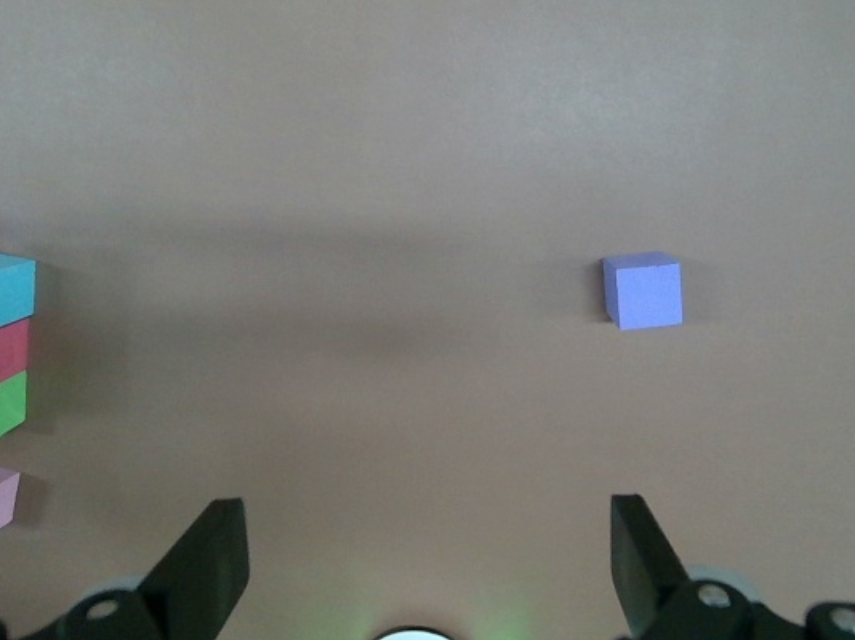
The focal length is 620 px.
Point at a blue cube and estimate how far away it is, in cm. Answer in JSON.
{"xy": [639, 280], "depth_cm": 57.5}
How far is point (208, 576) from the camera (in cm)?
12.7
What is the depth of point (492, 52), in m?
0.591
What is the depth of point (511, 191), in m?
0.618
